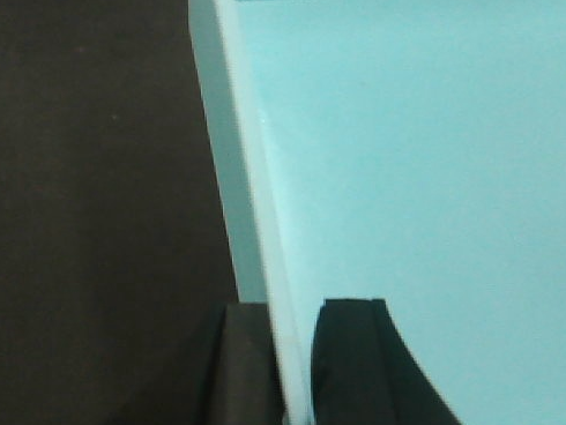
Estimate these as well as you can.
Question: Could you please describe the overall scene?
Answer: A smooth, light turquoise object with a pale raised edge fills the right side of the view, while a dark, plain surface occupies the left. Two dark gripper fingers reach in from the bottom, one on either side of the edge. The image is somewhat blurry, and no other distinct objects are apparent.

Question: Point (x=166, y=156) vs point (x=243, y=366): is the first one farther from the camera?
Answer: Yes

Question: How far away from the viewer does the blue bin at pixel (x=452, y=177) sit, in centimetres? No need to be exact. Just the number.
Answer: 23

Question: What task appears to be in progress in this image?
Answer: Grasping the edge of a turquoise object.

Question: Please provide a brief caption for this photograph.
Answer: Dark gripper fingers are positioned at the edge of a light turquoise object against a dark surface.

